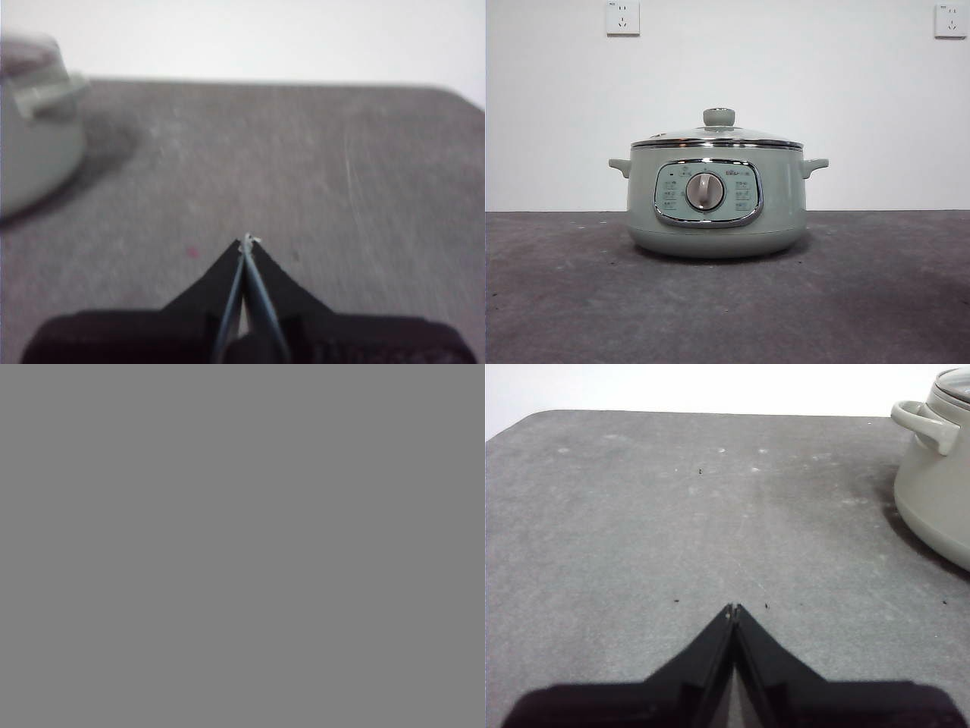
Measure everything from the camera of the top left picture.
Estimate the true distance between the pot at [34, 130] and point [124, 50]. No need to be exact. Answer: ~475 millimetres
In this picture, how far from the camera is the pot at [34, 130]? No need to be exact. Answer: ~297 millimetres
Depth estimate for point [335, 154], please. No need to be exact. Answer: ~453 millimetres
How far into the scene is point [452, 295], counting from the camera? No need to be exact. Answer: ~261 millimetres
